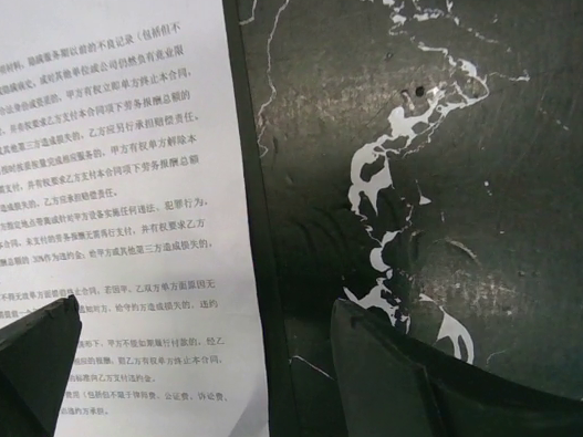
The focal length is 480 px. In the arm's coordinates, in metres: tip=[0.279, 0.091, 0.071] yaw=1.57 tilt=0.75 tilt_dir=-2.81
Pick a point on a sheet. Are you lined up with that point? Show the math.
Sheet: at (34, 126)
Going straight down, the gripper lands at: (247, 271)
Error right in the picture ≈ -0.099 m
Error up in the picture ≈ 0.064 m
Picture right, in the arm's axes = (cos(yaw), sin(yaw)) = (cos(1.57), sin(1.57)) = (0.001, 1.000)
Picture up, in the arm's axes = (-sin(yaw), cos(yaw)) = (-1.000, 0.001)
Move = error right * picture right + error up * picture up = -0.099 * (0.001, 1.000) + 0.064 * (-1.000, 0.001) = (-0.064, -0.099) m
Target = tip + move = (0.279, 0.091) + (-0.064, -0.099) = (0.215, -0.008) m
Distance to move = sqrt((-0.064)^2 + (-0.099)^2) = 0.118 m
Lined up (within 0.02 m)? 0.118 >= 0.02, so no
